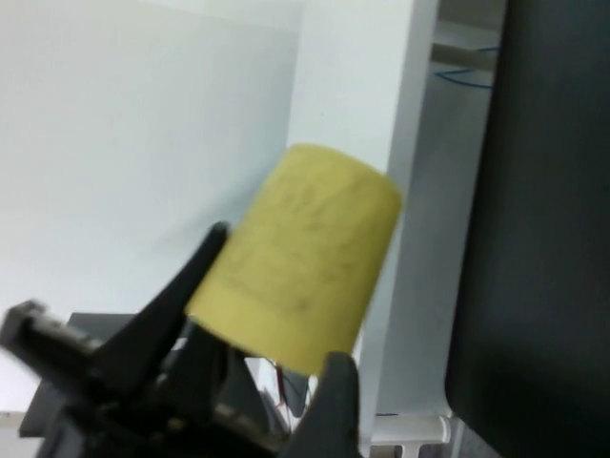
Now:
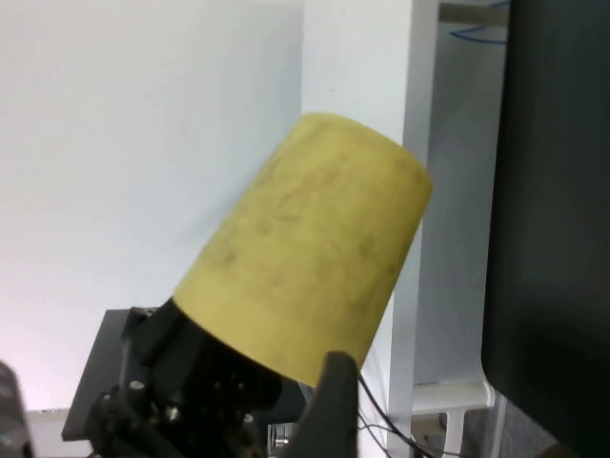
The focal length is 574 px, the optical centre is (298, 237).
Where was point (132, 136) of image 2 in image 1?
[117, 142]
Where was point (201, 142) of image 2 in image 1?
[185, 154]
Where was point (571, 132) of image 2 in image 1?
[547, 171]
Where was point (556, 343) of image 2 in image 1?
[519, 372]
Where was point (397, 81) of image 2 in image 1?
[386, 112]
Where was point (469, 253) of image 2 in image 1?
[438, 285]
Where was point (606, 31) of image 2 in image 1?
[587, 81]
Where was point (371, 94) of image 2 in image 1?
[358, 123]
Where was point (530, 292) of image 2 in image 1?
[497, 321]
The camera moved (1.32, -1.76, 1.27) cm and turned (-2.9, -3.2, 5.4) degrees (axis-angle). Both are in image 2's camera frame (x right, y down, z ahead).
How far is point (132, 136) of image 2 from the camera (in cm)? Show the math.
Match in image 1: (117, 142)
Lens distortion: small
Without the rotation = (117, 142) rotated by (2.9, 3.2, -5.4) degrees = (141, 130)
Parallax in x = 141 - 132 = 9 px, too small to triangulate
Estimated depth ≈ 113.6 cm
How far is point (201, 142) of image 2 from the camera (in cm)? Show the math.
Match in image 1: (185, 154)
Lens distortion: small
Without the rotation = (185, 154) rotated by (2.9, 3.2, -5.4) degrees = (209, 135)
Parallax in x = 209 - 201 = 8 px, too small to triangulate
Estimated depth ≈ 118.0 cm
